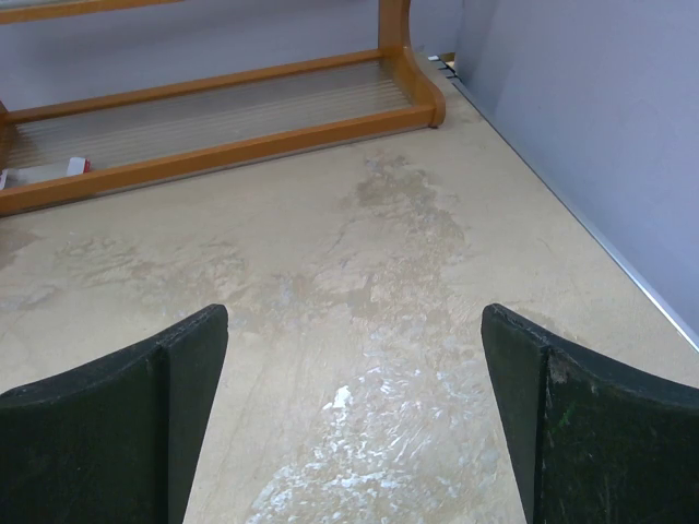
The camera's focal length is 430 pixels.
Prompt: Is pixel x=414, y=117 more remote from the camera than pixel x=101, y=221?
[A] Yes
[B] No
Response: A

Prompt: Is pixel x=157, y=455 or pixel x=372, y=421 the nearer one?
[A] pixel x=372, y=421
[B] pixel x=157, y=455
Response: B

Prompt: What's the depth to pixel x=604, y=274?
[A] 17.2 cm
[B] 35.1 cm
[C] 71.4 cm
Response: B

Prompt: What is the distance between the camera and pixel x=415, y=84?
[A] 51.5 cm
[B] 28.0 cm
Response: A

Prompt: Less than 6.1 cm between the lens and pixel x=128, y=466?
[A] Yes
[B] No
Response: B

